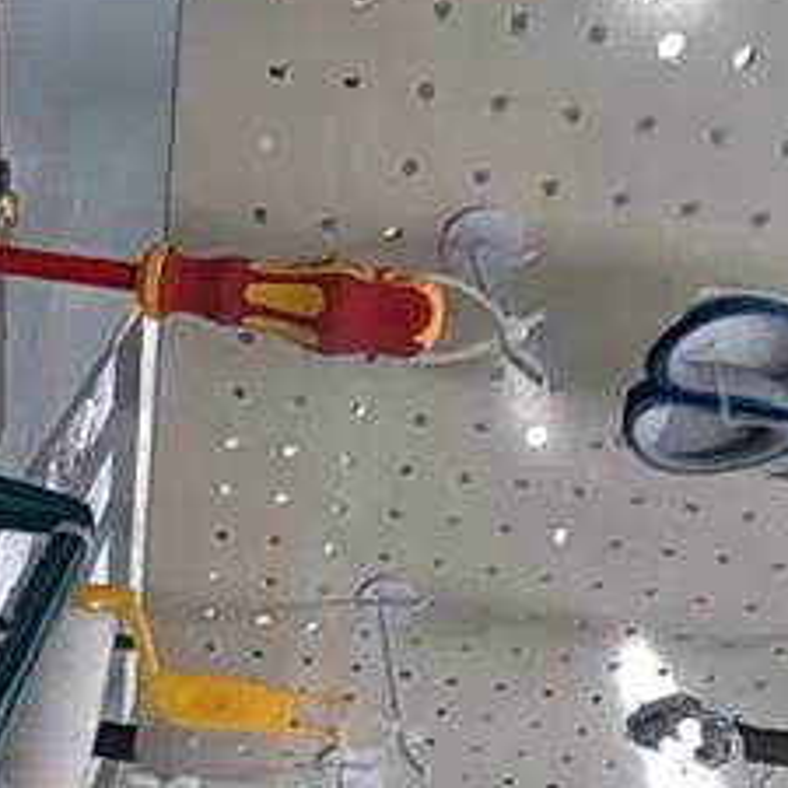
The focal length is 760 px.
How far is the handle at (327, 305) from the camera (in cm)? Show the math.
Actual span: about 9.9 cm
Edges: (138, 291), (441, 314)
Span in the image = sqrt((441 - 138)^2 + (314 - 291)^2) = 304 px
Depth = focal length * actual span / span in the image = 760 * 9.9 / 304 = 24.8 cm
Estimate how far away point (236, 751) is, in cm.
48.6
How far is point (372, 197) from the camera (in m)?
0.315
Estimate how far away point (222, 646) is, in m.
0.443
